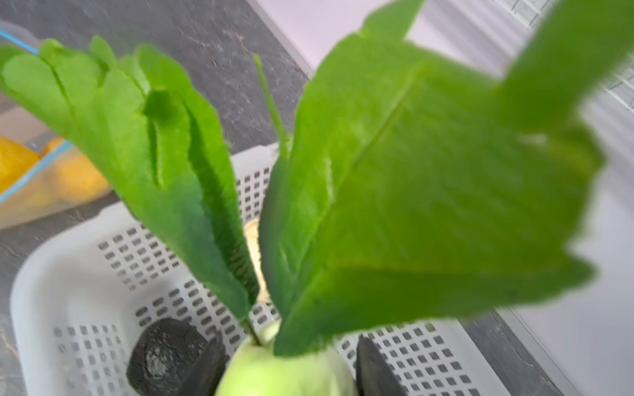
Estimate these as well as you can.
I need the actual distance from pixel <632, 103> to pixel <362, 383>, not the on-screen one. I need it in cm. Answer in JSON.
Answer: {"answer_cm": 34.0}
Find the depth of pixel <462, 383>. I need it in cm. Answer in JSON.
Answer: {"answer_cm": 26.6}
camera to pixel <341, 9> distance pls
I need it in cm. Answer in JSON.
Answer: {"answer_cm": 43.7}
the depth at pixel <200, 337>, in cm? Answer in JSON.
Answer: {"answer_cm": 24.1}
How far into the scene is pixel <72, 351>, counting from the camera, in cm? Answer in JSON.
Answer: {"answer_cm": 18.5}
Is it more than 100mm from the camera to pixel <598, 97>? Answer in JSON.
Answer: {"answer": true}
